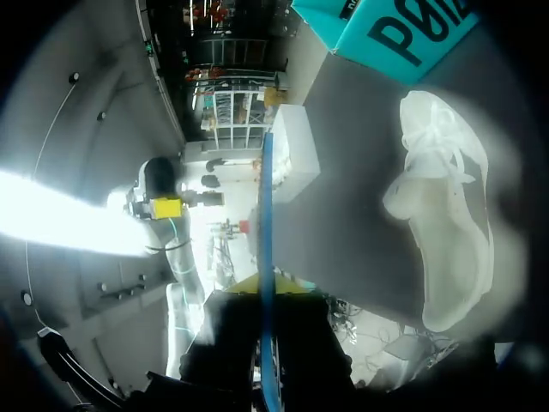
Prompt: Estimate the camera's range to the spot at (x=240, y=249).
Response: I'd say 4546 millimetres.

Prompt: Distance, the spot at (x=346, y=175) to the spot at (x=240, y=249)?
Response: They're about 4381 millimetres apart.

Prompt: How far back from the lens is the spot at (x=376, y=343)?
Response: Estimated at 1021 millimetres.

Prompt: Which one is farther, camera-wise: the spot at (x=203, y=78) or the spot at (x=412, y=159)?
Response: It's the spot at (x=203, y=78).

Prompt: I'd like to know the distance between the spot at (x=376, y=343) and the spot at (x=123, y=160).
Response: I'd say 4475 millimetres.

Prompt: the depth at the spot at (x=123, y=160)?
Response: That's 2524 millimetres.

